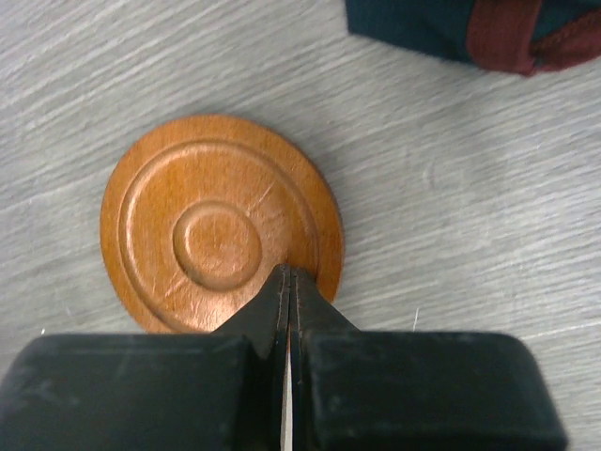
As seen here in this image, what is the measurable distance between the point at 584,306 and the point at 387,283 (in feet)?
0.243

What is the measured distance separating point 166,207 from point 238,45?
7.3 cm

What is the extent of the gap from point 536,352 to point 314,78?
0.141m

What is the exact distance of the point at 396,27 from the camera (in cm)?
12.7

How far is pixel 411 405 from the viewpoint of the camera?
0.100 ft

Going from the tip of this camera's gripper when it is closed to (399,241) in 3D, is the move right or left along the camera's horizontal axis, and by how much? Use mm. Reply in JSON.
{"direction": "right", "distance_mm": 44}

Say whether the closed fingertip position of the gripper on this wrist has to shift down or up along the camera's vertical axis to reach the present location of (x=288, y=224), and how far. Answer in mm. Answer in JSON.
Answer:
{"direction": "up", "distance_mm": 20}

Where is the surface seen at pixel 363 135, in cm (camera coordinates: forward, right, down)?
(14.4, 2.7, -3.7)

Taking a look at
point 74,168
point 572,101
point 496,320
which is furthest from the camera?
point 74,168

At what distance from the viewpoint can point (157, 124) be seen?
16.1cm

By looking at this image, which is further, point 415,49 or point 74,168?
point 74,168

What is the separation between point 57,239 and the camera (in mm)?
184

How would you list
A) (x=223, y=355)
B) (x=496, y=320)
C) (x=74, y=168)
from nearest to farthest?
(x=223, y=355) → (x=496, y=320) → (x=74, y=168)

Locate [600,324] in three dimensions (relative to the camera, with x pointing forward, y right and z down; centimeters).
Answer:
(14.0, 11.7, 3.6)

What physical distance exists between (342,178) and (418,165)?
3.0 centimetres

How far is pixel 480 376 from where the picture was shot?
0.032 m

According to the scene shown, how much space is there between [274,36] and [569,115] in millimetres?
111

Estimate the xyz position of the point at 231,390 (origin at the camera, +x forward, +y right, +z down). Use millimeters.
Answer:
(37, -6, 16)

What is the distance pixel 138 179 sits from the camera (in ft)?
0.512

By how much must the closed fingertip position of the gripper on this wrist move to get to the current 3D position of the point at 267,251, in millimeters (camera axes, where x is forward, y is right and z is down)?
(3, -9, -9)

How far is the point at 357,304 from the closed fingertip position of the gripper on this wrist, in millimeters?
33

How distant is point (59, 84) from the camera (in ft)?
0.547

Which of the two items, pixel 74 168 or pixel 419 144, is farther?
pixel 74 168

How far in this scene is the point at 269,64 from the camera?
0.478 feet

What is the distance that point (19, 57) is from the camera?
0.168 meters

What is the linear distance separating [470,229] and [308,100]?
0.081 m
